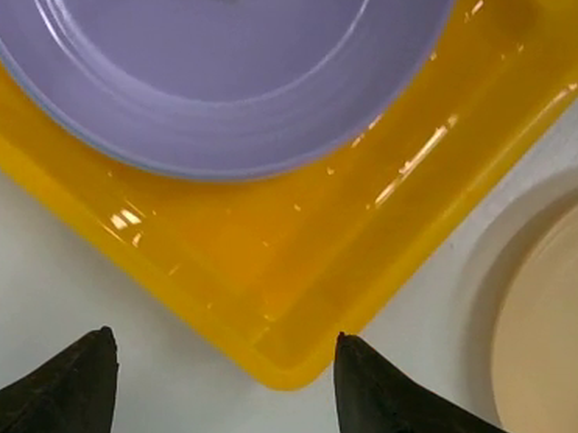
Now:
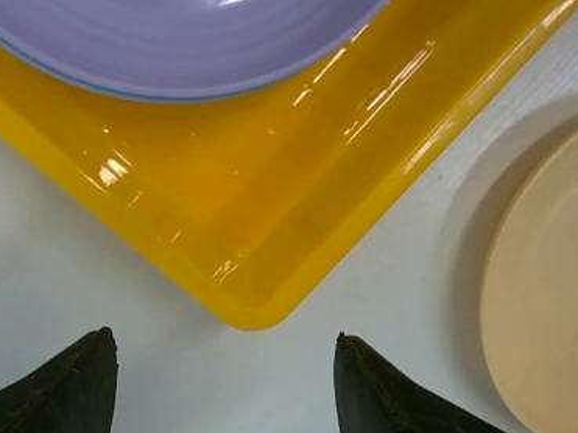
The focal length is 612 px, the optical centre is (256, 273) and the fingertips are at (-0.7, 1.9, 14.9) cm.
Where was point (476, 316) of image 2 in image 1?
[488, 373]
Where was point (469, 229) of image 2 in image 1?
[480, 293]
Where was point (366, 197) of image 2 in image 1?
[387, 270]
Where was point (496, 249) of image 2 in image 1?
[505, 310]
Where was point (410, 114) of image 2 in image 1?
[424, 192]
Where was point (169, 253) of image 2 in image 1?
[201, 313]
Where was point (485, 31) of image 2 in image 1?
[490, 122]
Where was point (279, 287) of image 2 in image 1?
[308, 350]
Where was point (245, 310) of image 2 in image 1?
[277, 372]
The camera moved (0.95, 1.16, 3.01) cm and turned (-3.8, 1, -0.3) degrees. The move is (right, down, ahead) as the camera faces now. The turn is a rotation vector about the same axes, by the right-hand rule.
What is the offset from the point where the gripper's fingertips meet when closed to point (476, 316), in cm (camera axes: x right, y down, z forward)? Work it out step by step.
Same point in image 1: (488, 373)
Lens distortion: small, but the point shifts too little to triangulate reliably
Depth ≈ 32.6 cm
Right of the camera = (x - centre x) · depth / focal length = (476 - 256) · 32.6 / 612 = 11.7 cm
Down from the camera = (y - centre y) · depth / focal length = (316 - 273) · 32.6 / 612 = 2.3 cm
Offset = (right, down, depth) - fingertips = (11.7, 2.3, 32.6) - (-0.7, 1.9, 14.9) = (12.4, 0.4, 17.7) cm
Between the fingers? no
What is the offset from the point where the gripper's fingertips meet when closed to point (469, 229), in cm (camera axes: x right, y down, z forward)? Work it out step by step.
Same point in image 1: (480, 293)
Lens distortion: small
Without the rotation = (480, 293) rotated by (3.8, -1, 0.3) degrees = (468, 254)
Parallax in y = 254 - 229 = 25 px
Pixels from centre = 254 - 273 = -19 px
Depth = (focal length · move down - pixels from centre · move ahead) / parallax = (612 · 1.16 - (-19) · 3.01) / 25 = (709.92 - (-57.19)) / 25 = 767.11 / 25 = 30.7 cm
Right of the camera = (x - centre x) · depth / focal length = (469 - 256) · 30.7 / 612 = 10.7 cm
Down from the camera = (y - centre y) · depth / focal length = (229 - 273) · 30.7 / 612 = -2.2 cm
Offset = (right, down, depth) - fingertips = (10.7, -2.2, 30.7) - (-0.7, 1.9, 14.9) = (11.4, -4.1, 15.8) cm
Between the fingers? no
